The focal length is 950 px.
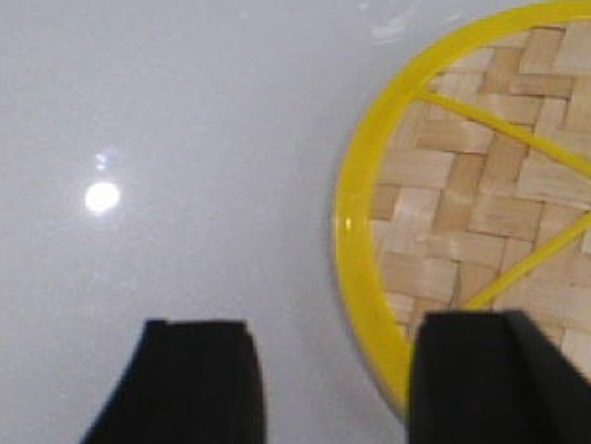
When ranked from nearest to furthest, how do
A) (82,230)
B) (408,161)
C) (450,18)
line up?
(408,161) < (82,230) < (450,18)

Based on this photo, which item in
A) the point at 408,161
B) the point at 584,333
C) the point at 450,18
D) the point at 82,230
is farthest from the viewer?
the point at 450,18

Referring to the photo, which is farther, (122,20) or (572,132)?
(122,20)

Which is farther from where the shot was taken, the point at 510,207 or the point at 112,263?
the point at 112,263

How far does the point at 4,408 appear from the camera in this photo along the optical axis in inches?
14.82

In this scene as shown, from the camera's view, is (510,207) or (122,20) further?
(122,20)

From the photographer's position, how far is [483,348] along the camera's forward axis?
0.101m

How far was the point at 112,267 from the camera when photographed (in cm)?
40.0

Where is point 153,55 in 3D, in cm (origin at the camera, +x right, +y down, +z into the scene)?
(-6.7, -7.9, 44.8)

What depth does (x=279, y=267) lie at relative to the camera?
0.394 metres

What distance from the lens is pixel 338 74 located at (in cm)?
43.5

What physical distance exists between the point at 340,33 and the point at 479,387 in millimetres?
366

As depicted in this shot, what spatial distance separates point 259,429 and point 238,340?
12 millimetres

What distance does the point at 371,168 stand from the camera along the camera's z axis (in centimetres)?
38.6

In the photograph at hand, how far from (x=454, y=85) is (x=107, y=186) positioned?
0.156m

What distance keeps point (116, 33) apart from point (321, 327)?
179 mm

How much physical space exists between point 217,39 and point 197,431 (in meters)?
0.379

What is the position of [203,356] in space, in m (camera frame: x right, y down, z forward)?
(-0.009, 0.013, 0.098)

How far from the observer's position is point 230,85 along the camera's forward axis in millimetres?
436

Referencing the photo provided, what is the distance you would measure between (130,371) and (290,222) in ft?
1.006

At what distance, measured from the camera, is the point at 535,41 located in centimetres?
40.5

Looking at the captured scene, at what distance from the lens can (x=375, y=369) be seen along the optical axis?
0.371 m

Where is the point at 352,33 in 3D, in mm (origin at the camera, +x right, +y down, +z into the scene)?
(27, -89, 444)
